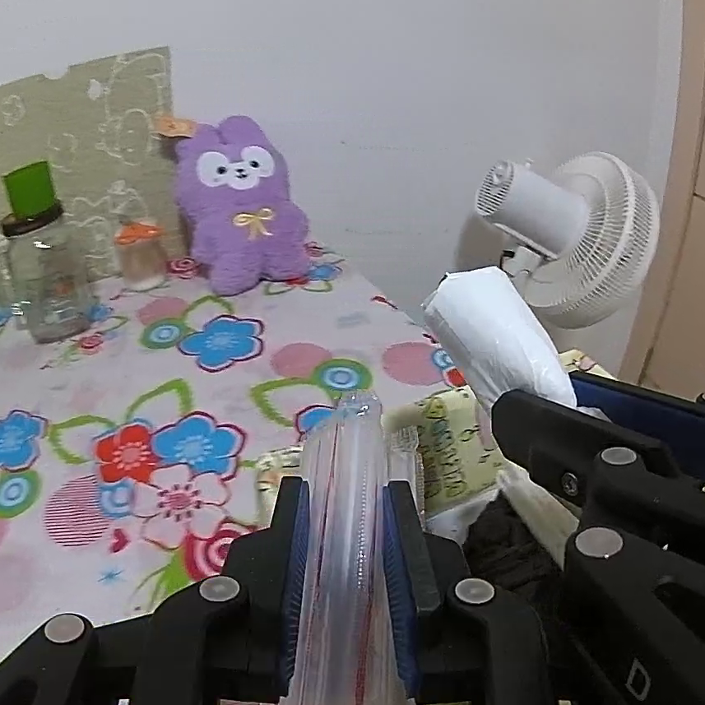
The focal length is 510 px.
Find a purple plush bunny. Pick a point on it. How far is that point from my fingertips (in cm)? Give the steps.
Where the fingertips would meet: at (336, 493), depth ~ 13.1 cm
Purple plush bunny: at (234, 193), depth ~ 52.5 cm
Ahead = object depth - fingertip depth = 52.5 - 13.1 = 39.4 cm
Right of the fingertips ~ -11.3 cm
Down from the fingertips ~ -21.9 cm
Straight-line distance = sqrt(ahead**2 + right**2 + down**2) = sqrt(39.4**2 + (-11.3)**2 + (-21.9)**2) = 46.5 cm
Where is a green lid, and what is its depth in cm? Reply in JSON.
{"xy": [28, 186], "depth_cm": 40.5}
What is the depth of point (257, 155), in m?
0.550
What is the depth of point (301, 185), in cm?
67.4
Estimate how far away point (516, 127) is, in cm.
76.9
